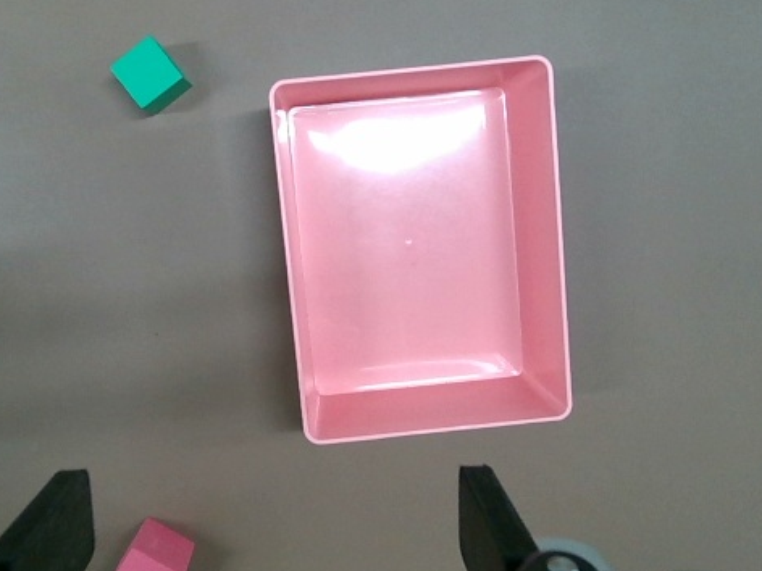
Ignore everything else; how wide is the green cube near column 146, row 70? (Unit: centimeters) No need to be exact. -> Probably around 5 centimeters.
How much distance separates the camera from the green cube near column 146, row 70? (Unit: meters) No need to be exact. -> It's roughly 0.57 meters from the lens.
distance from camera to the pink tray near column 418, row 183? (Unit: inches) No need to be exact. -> Roughly 25 inches.
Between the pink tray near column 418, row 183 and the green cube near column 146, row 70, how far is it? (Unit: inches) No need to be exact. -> Around 11 inches.
